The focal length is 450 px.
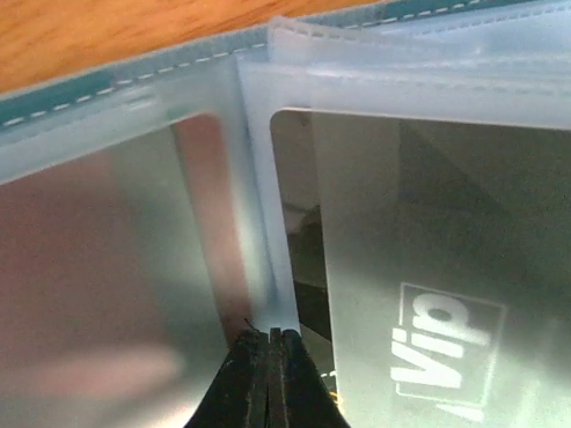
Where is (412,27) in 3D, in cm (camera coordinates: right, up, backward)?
(1.9, 2.9, -6.9)

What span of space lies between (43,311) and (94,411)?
0.083ft

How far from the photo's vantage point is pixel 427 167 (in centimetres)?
6.6

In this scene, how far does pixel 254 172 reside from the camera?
7.6 centimetres

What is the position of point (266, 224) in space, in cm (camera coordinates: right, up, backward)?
(-0.3, -0.2, -8.1)

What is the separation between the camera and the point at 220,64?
0.215 feet

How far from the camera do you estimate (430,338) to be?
0.277ft

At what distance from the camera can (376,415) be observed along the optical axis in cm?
10.1

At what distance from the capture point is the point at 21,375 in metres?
0.073

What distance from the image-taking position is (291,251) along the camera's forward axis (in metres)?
0.082

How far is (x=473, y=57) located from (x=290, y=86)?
31 mm

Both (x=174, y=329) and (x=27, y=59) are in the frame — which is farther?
(x=174, y=329)

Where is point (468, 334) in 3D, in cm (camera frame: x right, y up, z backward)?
(3.2, -2.1, -8.3)

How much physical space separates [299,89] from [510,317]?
0.053m

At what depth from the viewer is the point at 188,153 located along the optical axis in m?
0.070

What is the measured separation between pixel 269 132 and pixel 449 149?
0.087 ft

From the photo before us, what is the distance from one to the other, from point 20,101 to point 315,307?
2.35 inches

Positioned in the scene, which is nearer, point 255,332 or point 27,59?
point 27,59

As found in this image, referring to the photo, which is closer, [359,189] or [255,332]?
[359,189]

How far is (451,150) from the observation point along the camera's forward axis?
0.064 meters

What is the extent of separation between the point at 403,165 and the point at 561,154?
0.82 inches
